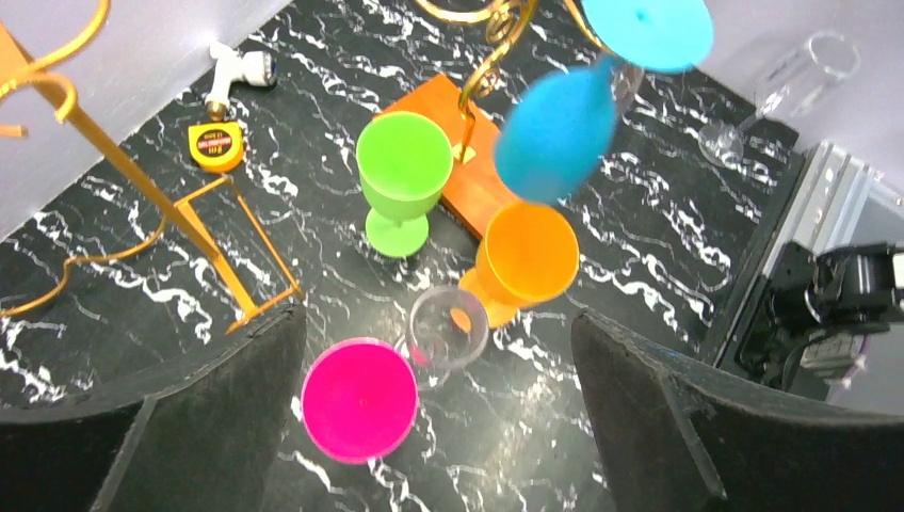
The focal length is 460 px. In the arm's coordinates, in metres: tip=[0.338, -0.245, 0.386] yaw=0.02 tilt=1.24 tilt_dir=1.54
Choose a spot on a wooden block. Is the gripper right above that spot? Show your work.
Wooden block: at (475, 192)
Where the gripper would land: (398, 383)
Offset right in the picture ≈ 0.090 m
Offset up in the picture ≈ 0.236 m
Picture right, in the arm's axes = (cos(yaw), sin(yaw)) = (cos(0.02), sin(0.02)) = (1.000, 0.020)
Picture up, in the arm's axes = (-sin(yaw), cos(yaw)) = (-0.020, 1.000)
Move = offset right × picture right + offset up × picture up = 0.090 × (1.000, 0.020) + 0.236 × (-0.020, 1.000) = (0.085, 0.238) m
Target = tip + move = (0.338, -0.245) + (0.085, 0.238) = (0.423, -0.007) m
Distance to move = √(0.085² + 0.238²) = 0.253 m
Lined up (within 0.02 m)? 0.253 ≥ 0.02, so no
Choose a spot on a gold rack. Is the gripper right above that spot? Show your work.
Gold rack: at (23, 69)
Where the gripper would land: (398, 383)
Offset right in the picture ≈ -0.174 m
Offset up in the picture ≈ 0.106 m
Picture right, in the arm's axes = (cos(yaw), sin(yaw)) = (cos(0.02), sin(0.02)) = (1.000, 0.020)
Picture up, in the arm's axes = (-sin(yaw), cos(yaw)) = (-0.020, 1.000)
Move = offset right × picture right + offset up × picture up = -0.174 × (1.000, 0.020) + 0.106 × (-0.020, 1.000) = (-0.176, 0.103) m
Target = tip + move = (0.338, -0.245) + (-0.176, 0.103) = (0.162, -0.142) m
Distance to move = √((-0.176)² + 0.103²) = 0.204 m
Lined up (within 0.02 m)? 0.204 ≥ 0.02, so no
